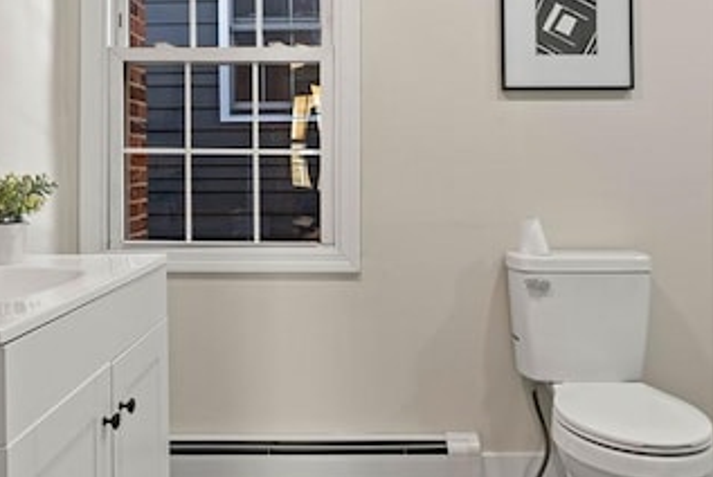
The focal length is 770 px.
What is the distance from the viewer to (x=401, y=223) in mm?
2644

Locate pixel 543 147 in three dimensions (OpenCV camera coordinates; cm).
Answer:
(63, -31, 260)

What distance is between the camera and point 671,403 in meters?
2.18

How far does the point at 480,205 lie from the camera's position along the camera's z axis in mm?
2628

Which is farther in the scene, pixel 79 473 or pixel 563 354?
pixel 563 354

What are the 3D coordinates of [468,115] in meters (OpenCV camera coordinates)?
(0.38, -0.42, 2.60)

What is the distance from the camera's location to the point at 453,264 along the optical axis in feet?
8.69

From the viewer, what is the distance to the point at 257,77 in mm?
2714

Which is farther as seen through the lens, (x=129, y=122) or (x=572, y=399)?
(x=129, y=122)

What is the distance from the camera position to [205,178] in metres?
2.78

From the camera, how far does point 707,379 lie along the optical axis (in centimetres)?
266

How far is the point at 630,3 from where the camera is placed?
2545 millimetres

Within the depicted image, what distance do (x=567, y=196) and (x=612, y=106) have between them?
341 mm

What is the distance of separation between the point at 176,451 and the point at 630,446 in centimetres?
147

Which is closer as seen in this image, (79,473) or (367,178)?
(79,473)

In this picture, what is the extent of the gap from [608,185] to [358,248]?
2.87 feet

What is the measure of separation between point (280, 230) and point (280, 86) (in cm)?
52

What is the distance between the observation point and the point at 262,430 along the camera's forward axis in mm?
2710

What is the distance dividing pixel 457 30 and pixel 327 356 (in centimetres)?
120

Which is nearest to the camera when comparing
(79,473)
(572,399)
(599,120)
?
(79,473)

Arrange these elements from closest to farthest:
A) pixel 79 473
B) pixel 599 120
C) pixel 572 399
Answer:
1. pixel 79 473
2. pixel 572 399
3. pixel 599 120

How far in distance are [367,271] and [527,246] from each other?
54cm

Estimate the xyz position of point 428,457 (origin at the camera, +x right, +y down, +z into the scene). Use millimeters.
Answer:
(237, 715, 2620)
